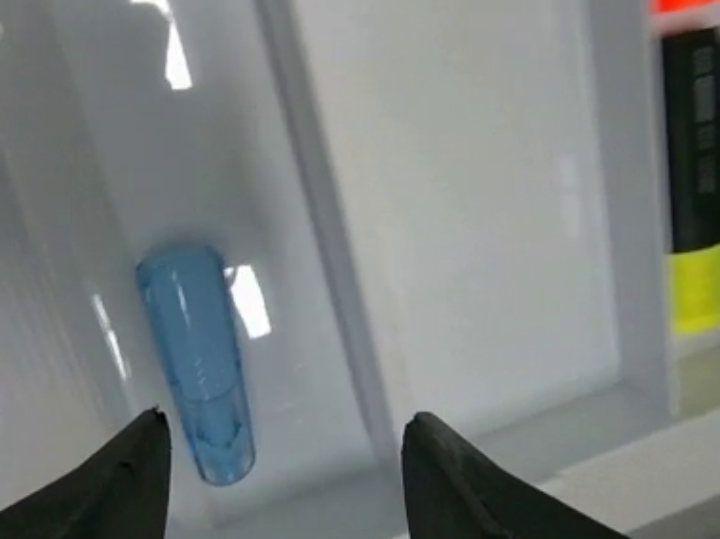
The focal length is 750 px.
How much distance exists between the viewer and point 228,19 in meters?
0.219

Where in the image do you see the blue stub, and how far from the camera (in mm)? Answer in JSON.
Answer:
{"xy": [198, 359], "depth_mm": 229}

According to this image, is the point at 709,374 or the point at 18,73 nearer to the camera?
the point at 18,73

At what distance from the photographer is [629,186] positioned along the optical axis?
0.264m

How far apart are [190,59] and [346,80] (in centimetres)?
4.8

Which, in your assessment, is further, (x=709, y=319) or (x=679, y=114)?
(x=709, y=319)

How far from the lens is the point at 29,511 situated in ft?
0.295

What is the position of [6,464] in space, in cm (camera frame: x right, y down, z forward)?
(-11.8, 6.5, 23.6)

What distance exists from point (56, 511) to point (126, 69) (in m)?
0.155

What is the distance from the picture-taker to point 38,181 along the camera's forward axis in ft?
0.707

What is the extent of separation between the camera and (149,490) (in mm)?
120

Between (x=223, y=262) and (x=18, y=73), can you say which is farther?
(x=223, y=262)

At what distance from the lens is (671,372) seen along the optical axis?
0.888 feet

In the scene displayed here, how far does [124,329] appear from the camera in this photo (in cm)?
23.4

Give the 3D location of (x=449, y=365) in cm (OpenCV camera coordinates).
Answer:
(3.2, 3.5, 27.3)

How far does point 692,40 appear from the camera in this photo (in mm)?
256

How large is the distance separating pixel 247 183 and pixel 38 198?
0.063 m

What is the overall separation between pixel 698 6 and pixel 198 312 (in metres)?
0.193
